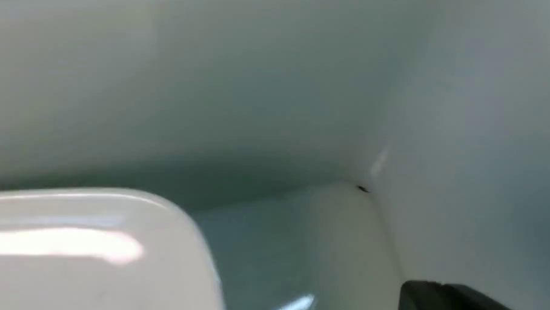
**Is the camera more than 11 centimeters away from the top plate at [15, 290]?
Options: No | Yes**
Yes

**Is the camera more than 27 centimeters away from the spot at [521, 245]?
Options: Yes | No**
No

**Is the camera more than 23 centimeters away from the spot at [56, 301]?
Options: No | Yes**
No

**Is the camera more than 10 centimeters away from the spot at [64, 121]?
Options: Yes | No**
Yes

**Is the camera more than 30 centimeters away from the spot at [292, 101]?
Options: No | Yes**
No

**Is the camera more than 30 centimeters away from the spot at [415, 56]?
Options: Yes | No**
No

